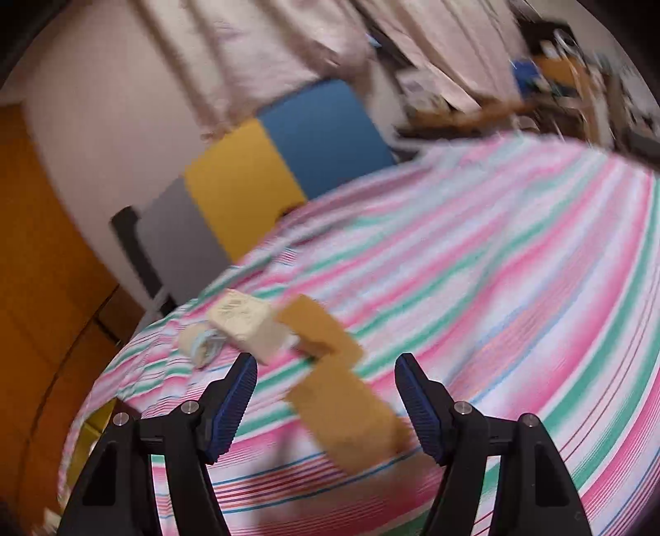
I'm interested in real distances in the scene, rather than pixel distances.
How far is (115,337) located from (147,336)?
2.795 feet

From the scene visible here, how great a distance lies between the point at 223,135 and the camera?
0.914 m

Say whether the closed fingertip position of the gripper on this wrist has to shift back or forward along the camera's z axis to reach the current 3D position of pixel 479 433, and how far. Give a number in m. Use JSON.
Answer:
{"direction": "back", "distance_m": 0.075}

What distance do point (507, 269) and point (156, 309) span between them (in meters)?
1.127

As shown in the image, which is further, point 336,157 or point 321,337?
point 336,157

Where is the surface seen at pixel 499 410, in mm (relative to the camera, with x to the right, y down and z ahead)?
(109, 76, 115)

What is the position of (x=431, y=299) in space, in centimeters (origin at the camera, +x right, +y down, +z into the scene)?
(10.0, 1.1, 22.1)

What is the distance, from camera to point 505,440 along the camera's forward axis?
54mm

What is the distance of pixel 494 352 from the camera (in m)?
0.142

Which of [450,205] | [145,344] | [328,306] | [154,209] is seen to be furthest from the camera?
[154,209]

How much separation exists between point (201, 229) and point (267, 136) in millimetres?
443

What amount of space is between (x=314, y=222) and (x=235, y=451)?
0.382 m

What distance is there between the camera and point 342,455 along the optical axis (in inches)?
5.71

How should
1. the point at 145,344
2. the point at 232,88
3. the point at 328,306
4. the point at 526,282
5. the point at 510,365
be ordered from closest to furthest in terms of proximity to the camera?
the point at 510,365, the point at 526,282, the point at 328,306, the point at 145,344, the point at 232,88

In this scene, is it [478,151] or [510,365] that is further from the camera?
[478,151]

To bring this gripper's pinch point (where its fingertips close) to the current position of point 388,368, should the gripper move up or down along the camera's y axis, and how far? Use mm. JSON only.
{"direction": "down", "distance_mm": 28}

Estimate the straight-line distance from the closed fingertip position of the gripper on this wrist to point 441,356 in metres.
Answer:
0.098

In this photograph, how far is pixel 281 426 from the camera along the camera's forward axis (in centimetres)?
19.0

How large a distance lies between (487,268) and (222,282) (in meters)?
0.433

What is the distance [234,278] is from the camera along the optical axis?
17.80 inches

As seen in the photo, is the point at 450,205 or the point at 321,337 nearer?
the point at 321,337

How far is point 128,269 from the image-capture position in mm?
1199

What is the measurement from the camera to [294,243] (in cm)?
43.3

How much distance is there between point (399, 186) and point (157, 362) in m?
0.613

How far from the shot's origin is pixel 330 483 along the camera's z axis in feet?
0.434

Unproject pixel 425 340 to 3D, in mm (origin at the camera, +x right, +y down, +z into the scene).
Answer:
(83, 43, 192)

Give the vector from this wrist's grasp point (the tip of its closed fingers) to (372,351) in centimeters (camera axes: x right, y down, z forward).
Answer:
(4.1, 1.9, 8.2)
